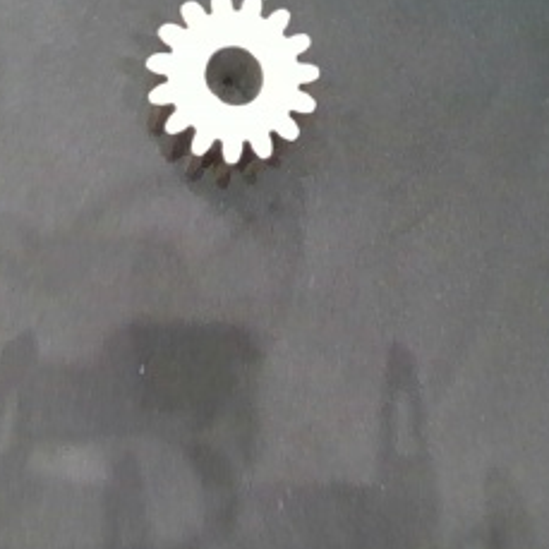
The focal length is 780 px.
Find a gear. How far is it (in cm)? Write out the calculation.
Location: (231, 97)
Opposite edges: (164, 130), (285, 36)
Span in the image = √((285 - 164)² + (130 - 36)²) = 153 px
Real span ≈ 3.9 cm
Depth = focal length · real span / span in the image = 780 · 3.9 / 153 = 19.9 cm
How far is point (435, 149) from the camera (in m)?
0.222
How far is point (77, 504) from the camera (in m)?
0.211
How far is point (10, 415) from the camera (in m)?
0.208
